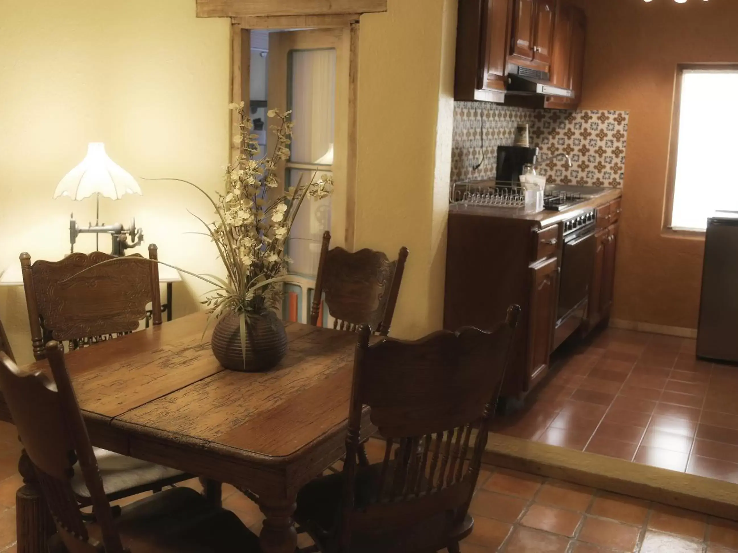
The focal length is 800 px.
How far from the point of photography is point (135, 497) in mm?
3292

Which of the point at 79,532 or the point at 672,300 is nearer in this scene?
the point at 79,532

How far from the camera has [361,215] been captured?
396 centimetres

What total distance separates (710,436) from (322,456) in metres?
2.58

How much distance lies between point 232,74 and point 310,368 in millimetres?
2273

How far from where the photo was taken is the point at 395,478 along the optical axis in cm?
197

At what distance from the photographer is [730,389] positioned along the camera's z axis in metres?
4.61

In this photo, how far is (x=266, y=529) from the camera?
1.87 m

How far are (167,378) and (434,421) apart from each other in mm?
843

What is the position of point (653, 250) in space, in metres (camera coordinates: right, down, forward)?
(2.08, -0.19, 5.83)

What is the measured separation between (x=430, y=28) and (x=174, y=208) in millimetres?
1753

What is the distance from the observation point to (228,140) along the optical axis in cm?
429

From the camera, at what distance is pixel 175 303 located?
15.0 feet

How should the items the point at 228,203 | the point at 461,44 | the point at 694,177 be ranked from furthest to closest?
the point at 694,177
the point at 461,44
the point at 228,203

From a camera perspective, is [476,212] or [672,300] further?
[672,300]

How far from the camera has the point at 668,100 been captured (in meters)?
5.65

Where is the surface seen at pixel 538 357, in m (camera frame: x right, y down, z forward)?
(0.88, 0.42, 4.13)

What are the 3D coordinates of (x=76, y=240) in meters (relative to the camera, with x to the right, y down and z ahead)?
(-1.59, -0.20, 4.38)

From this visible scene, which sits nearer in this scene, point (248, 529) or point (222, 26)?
point (248, 529)

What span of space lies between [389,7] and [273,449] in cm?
251

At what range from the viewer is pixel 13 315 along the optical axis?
417cm

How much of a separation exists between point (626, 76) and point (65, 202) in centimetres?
390

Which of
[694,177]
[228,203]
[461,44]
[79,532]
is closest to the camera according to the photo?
[79,532]
